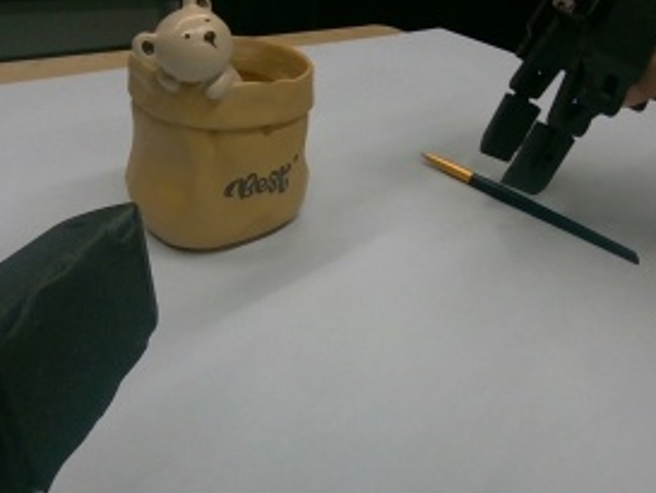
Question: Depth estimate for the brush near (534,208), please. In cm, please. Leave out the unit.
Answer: 30.7

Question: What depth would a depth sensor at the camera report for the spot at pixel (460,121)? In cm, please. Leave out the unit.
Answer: 42.4

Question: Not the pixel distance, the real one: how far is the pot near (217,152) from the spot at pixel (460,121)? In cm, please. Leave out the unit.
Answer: 26.6

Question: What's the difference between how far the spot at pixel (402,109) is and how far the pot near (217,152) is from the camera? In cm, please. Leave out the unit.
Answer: 21.0

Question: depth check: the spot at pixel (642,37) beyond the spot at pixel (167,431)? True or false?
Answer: True

